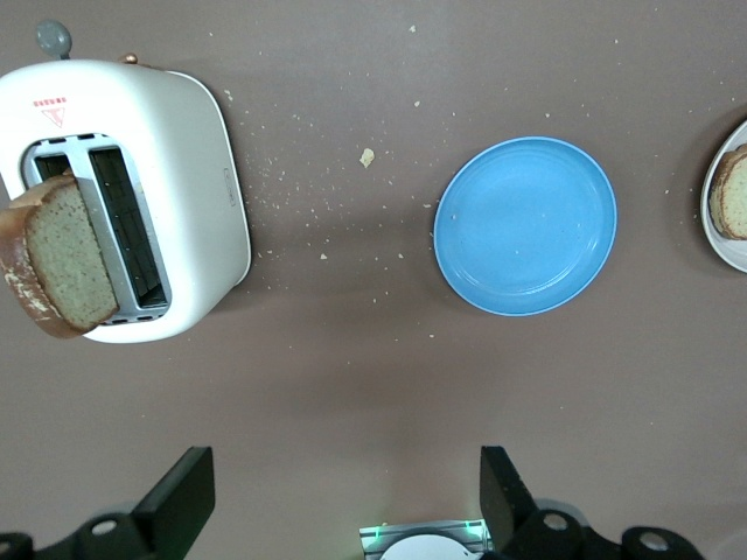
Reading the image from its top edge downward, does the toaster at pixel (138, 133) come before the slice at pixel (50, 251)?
yes
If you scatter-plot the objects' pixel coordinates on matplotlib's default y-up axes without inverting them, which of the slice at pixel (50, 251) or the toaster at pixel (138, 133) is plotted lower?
the toaster
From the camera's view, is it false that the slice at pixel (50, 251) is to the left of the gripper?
no
